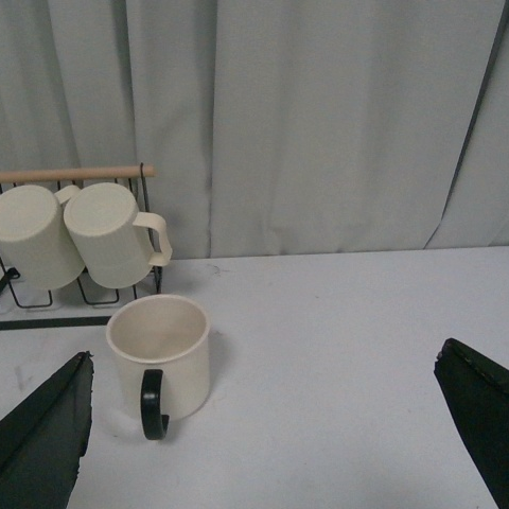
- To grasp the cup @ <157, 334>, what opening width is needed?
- About 8.3 centimetres.
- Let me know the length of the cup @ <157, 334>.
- About 11.9 centimetres.
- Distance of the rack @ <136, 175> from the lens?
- About 47.8 centimetres.
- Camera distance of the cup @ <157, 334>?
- About 44.7 centimetres.
